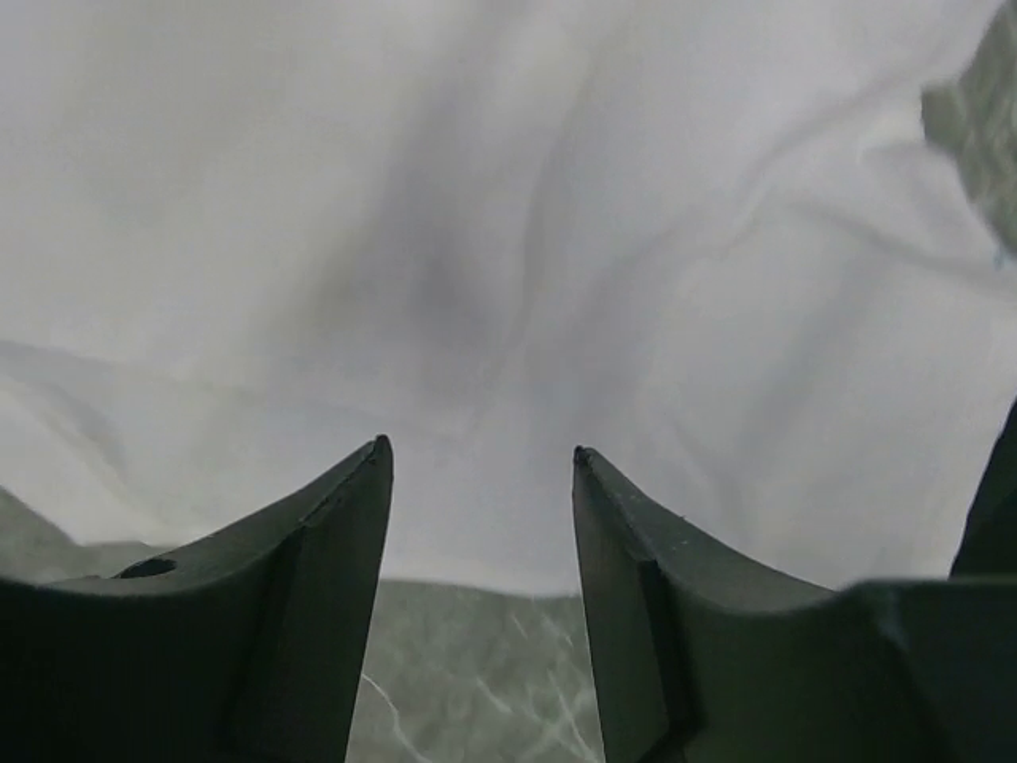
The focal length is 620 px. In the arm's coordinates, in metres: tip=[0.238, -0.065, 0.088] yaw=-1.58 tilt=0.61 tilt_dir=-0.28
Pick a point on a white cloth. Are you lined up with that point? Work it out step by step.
White cloth: pixel (661, 234)
Going straight down, the gripper lands at: (449, 364)
Error right in the picture ≈ 0.081 m
Error up in the picture ≈ 0.048 m
Picture right, in the arm's axes = (cos(yaw), sin(yaw)) = (cos(-1.58), sin(-1.58)) = (-0.009, -1.000)
Picture up, in the arm's axes = (-sin(yaw), cos(yaw)) = (1.000, -0.009)
Move = error right × picture right + error up × picture up = 0.081 × (-0.009, -1.000) + 0.048 × (1.000, -0.009) = (0.047, -0.081) m
Goal = tip + move = (0.238, -0.065) + (0.047, -0.081) = (0.285, -0.146) m
Distance to move = √(0.047² + (-0.081)²) = 0.094 m
Lined up (within 0.02 m)? 0.094 ≥ 0.02, so no
